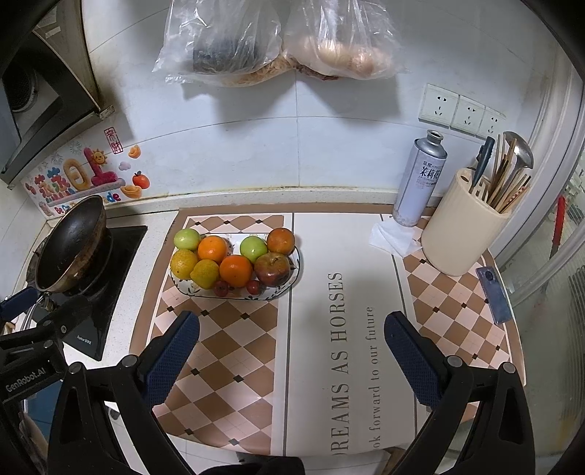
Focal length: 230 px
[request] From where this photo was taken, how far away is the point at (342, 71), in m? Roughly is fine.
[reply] 0.24 m
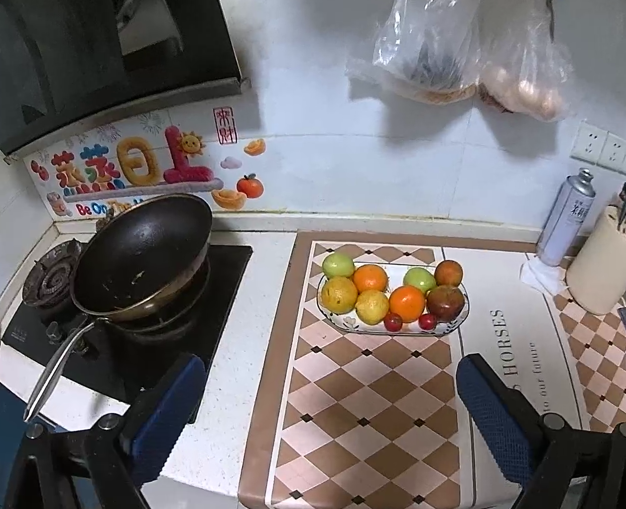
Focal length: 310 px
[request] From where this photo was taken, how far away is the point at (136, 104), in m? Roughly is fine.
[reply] 0.44 m
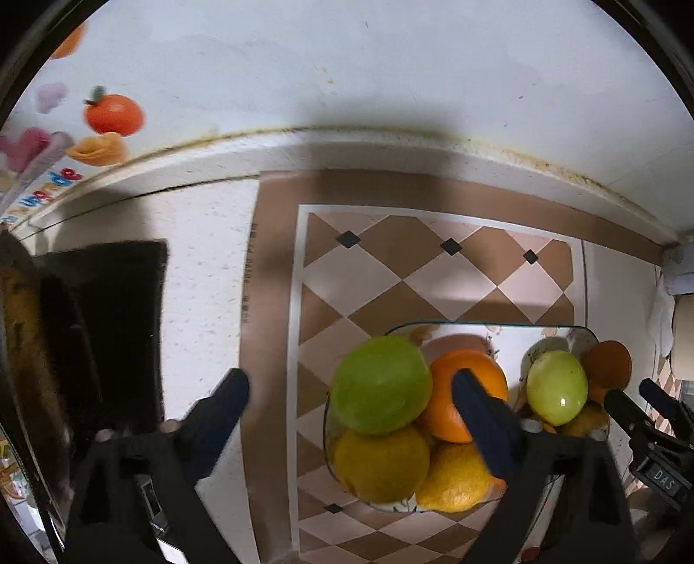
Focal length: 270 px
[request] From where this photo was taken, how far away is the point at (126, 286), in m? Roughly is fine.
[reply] 0.20 m
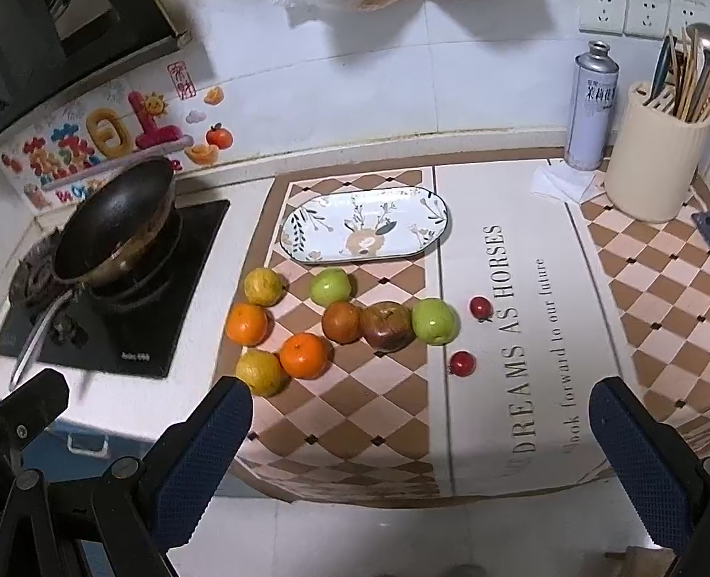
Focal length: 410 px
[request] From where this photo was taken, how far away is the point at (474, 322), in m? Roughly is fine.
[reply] 0.52 m
